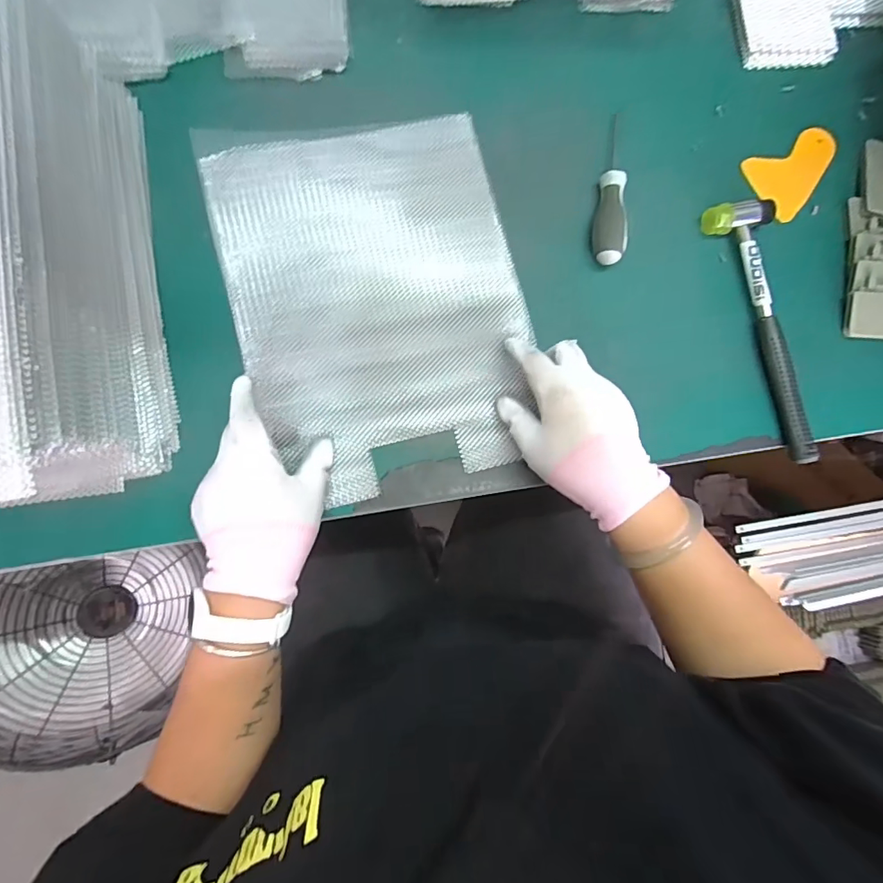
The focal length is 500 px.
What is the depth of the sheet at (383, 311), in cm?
43.7
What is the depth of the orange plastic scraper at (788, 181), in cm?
48.7
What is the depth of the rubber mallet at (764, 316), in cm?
45.7
